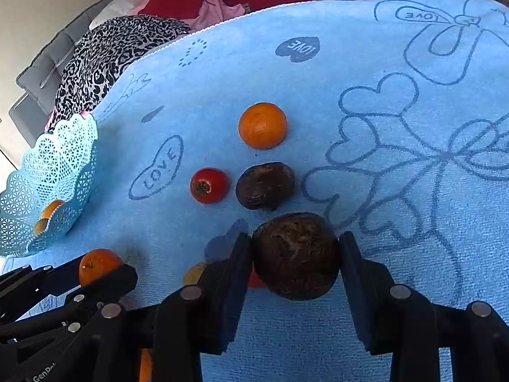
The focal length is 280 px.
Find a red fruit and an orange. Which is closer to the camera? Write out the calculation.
Red fruit: pixel (209, 183), depth ≈ 19.1 cm
Orange: pixel (261, 124), depth ≈ 21.5 cm
Compare the depths: 19.1 < 21.5
Answer: red fruit
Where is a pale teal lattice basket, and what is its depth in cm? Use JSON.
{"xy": [59, 167], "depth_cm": 29.5}
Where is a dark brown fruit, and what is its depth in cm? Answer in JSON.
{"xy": [296, 258], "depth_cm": 10.8}
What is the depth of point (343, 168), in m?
0.193
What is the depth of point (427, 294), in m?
0.120
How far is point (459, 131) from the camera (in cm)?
18.6
